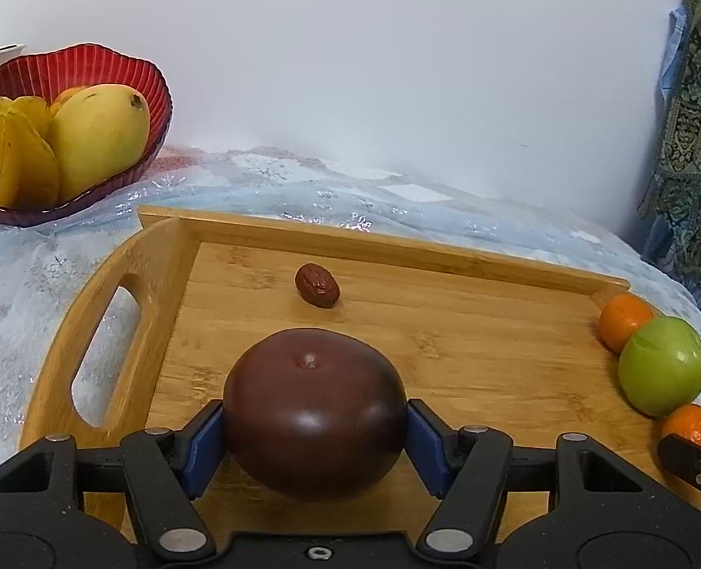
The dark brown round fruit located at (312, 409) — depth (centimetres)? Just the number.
12.2
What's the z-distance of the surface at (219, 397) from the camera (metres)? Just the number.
0.182
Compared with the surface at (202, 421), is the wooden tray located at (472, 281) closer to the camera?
no
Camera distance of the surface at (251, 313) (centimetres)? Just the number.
23.2
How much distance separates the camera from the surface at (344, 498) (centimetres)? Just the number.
12.8
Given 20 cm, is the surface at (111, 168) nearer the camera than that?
no
